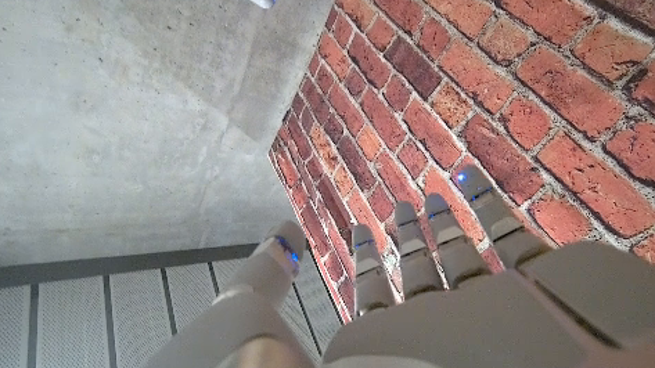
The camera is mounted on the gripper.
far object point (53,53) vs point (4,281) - Point (4,281)
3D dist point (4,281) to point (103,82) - 864 millimetres
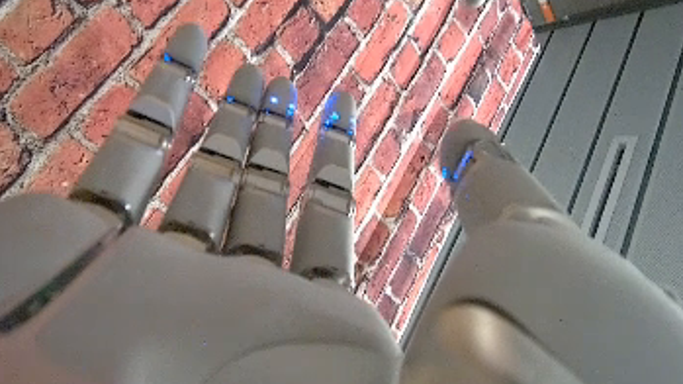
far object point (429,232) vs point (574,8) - Point (574,8)
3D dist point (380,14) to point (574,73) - 1551 millimetres
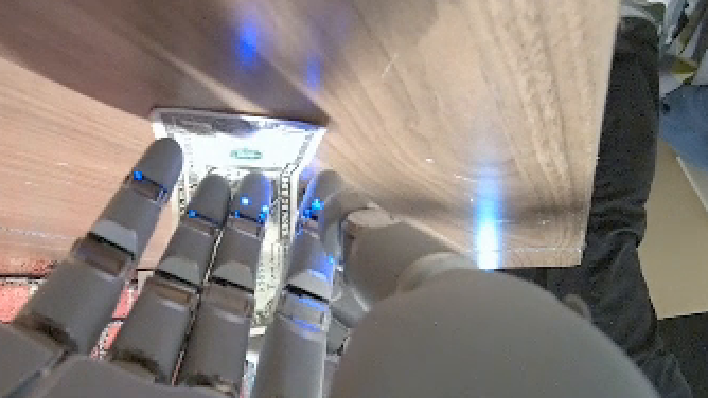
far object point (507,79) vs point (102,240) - Point (507,79)
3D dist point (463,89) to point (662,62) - 1403 millimetres
